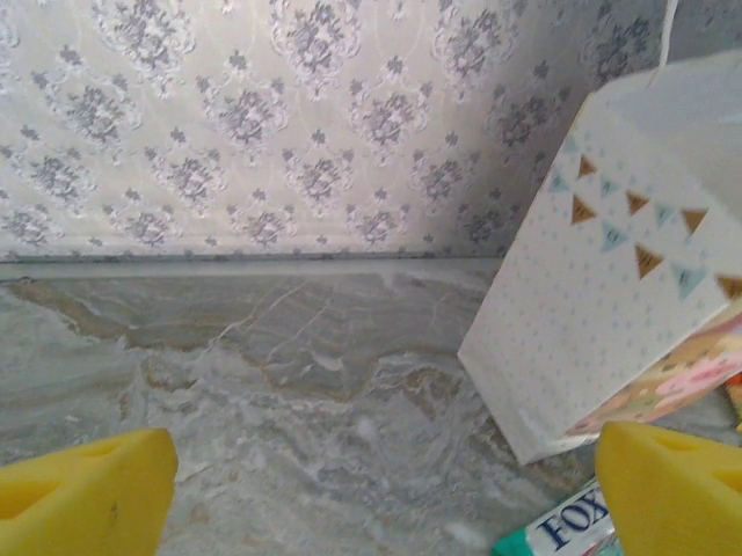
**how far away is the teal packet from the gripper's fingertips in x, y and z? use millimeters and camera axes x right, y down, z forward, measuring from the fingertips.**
(142, 143, 228)

